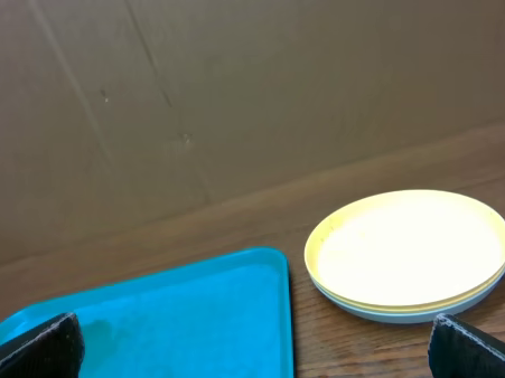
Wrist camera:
Query: Which way should the end effector shift to line up with the light blue plate at pixel <186, 328>, left or right?
Result: Pretty sure it's left.
Query: In the approach direction, what's the distance between the fingertips and the light blue plate at pixel <186, 328>?
Result: The light blue plate at pixel <186, 328> is 8.5 inches ahead.
